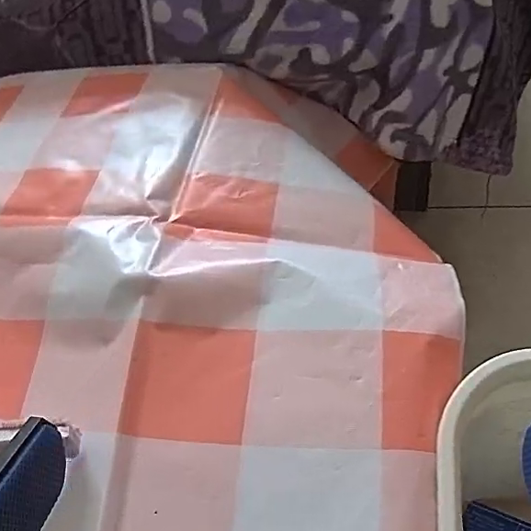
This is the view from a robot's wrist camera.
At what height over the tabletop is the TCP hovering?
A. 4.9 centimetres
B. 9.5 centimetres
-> B. 9.5 centimetres
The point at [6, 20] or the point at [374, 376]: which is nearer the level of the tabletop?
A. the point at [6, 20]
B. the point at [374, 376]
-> B. the point at [374, 376]
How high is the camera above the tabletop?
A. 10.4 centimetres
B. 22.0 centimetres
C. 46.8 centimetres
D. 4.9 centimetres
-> B. 22.0 centimetres
